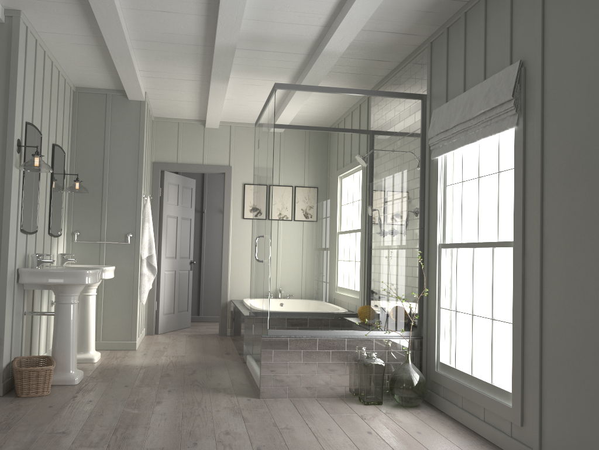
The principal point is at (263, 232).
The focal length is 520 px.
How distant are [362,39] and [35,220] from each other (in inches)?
119

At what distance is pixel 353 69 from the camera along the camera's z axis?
187 inches

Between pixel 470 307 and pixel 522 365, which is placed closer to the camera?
pixel 522 365

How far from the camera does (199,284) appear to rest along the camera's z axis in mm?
7948

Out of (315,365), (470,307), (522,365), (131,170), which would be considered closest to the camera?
(522,365)

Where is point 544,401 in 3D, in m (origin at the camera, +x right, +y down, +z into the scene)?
(1.42, 0.85, 2.61)

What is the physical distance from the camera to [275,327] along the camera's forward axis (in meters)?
3.87

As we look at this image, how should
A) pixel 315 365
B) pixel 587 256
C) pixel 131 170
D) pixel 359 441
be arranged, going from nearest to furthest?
pixel 587 256 → pixel 359 441 → pixel 315 365 → pixel 131 170

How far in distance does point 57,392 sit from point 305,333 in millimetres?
1875

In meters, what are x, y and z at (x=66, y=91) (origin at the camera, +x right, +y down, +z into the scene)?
(-1.97, -1.41, 5.16)

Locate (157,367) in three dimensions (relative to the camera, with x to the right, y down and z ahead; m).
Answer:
(-0.98, 1.23, 4.74)

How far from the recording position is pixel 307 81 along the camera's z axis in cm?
483

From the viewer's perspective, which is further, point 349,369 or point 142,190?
point 142,190

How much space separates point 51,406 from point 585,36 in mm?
3729

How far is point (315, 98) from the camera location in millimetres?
3974

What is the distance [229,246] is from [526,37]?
14.7 ft

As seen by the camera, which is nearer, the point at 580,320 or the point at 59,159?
the point at 580,320

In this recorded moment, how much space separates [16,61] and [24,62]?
0.18m

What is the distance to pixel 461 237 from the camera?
11.6 feet

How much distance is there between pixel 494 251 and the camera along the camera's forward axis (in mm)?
3102

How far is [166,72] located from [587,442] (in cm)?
437

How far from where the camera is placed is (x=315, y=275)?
12.9 ft

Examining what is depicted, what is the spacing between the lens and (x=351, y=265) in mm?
3966
